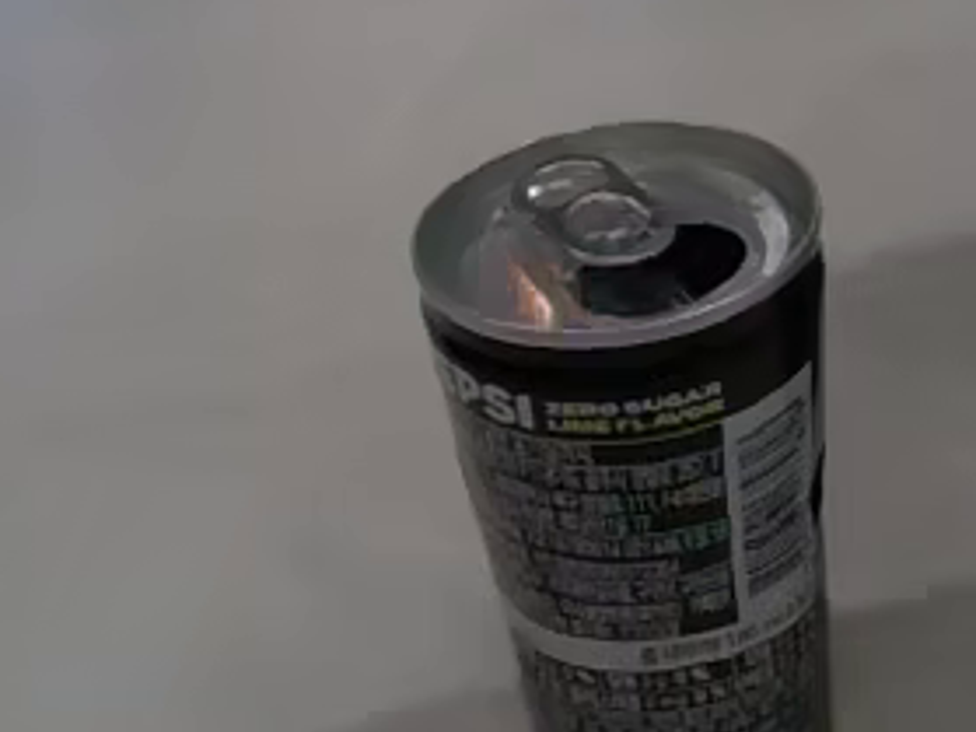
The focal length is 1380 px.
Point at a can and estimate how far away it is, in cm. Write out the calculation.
Pixel: (631, 506)
Opposite edges: (470, 495), (820, 488)
Apparent size = sqrt((820 - 470)^2 + (495 - 488)^2) = 350 px
Actual size ≈ 4.8 cm
Depth = focal length * actual size / apparent size = 1380 * 4.8 / 350 = 18.9 cm
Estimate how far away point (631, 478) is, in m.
0.170
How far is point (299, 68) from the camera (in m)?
0.481
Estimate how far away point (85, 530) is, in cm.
30.5
